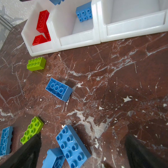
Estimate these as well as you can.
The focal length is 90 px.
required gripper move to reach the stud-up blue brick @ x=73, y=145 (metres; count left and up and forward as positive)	+0.013, -0.070, +0.038
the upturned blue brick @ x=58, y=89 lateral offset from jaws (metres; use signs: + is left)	+0.050
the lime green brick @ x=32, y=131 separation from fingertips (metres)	0.182
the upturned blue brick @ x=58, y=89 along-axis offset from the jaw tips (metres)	0.132
